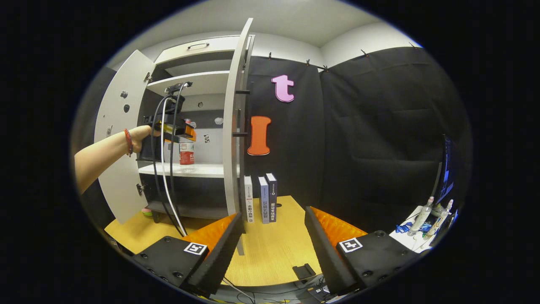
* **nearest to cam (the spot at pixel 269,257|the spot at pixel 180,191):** spot at pixel 269,257
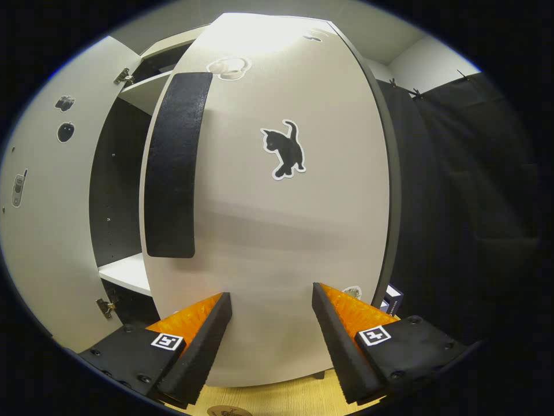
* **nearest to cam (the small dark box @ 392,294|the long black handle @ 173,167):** long black handle
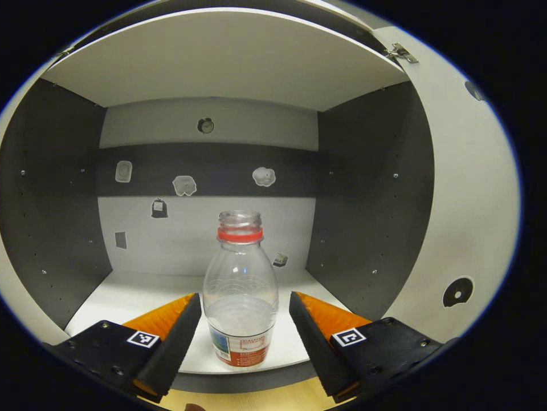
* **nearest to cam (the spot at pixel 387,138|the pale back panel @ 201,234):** spot at pixel 387,138
